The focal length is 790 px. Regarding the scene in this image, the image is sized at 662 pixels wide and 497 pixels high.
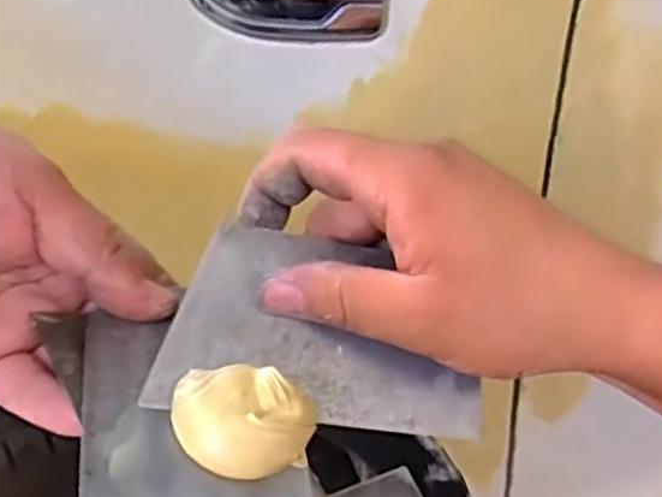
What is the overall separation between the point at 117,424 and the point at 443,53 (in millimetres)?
326

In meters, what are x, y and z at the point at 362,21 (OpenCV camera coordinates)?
(0.021, -0.134, 0.488)

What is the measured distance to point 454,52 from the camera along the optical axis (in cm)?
50.6

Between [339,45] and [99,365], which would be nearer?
[99,365]

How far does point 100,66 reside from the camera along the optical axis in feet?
1.629

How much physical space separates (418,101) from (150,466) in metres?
0.319

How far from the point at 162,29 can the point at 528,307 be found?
31.3 cm

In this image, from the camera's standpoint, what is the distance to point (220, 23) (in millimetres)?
487

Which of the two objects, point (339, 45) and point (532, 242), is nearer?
point (532, 242)

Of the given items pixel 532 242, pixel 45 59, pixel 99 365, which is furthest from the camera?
pixel 45 59

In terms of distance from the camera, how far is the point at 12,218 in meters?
0.286

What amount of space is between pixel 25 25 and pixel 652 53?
1.266 ft

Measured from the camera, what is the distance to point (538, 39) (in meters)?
0.511

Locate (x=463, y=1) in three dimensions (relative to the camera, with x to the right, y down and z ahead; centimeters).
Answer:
(8.4, -15.0, 49.6)

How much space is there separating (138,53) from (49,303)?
0.220m

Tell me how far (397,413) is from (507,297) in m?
0.072

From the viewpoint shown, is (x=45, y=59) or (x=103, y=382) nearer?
(x=103, y=382)

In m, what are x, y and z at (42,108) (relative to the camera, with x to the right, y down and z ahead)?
(-0.163, -0.078, 0.496)

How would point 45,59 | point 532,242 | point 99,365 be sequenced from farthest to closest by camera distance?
1. point 45,59
2. point 99,365
3. point 532,242

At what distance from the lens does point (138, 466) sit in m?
0.267

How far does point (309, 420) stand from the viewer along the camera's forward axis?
28.5cm

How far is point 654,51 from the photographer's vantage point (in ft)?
1.694

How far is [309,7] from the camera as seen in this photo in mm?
484
